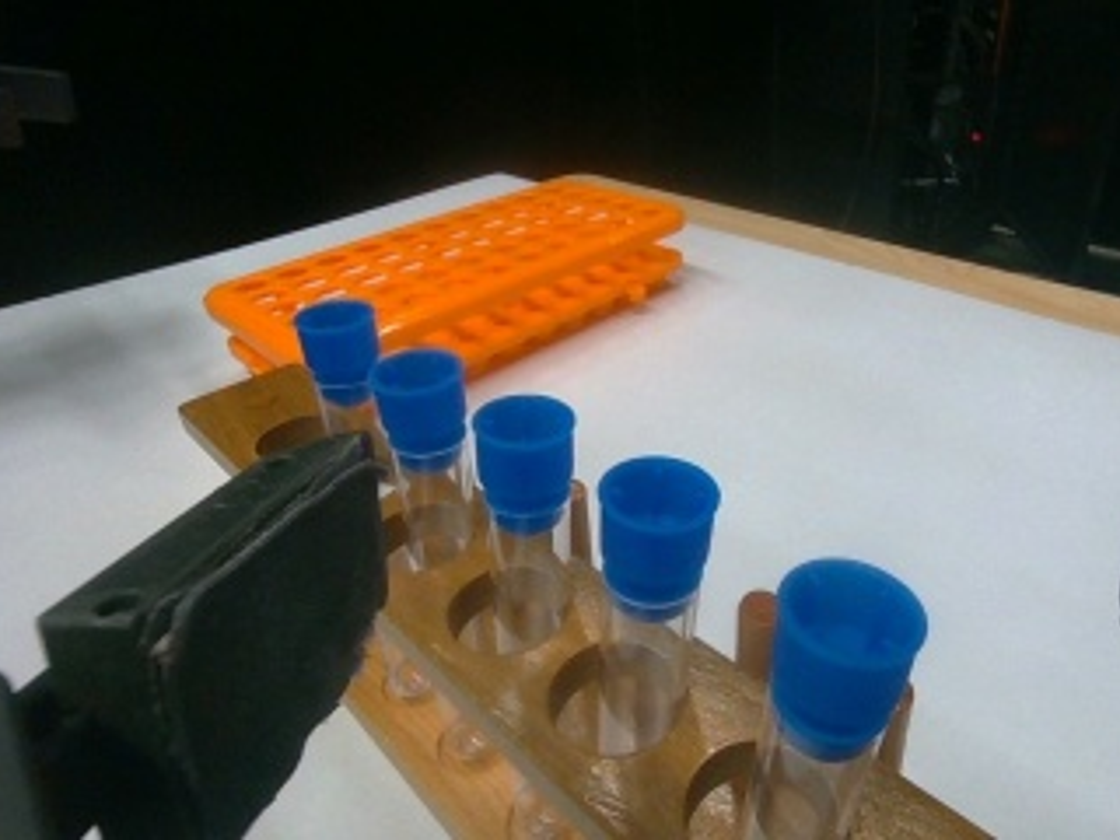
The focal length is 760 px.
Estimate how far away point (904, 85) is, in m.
1.499
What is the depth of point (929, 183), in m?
1.831
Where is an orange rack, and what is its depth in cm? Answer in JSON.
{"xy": [488, 278], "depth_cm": 38.2}
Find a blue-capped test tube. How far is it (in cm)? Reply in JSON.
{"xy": [852, 621], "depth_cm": 8.9}
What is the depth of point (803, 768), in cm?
9.2
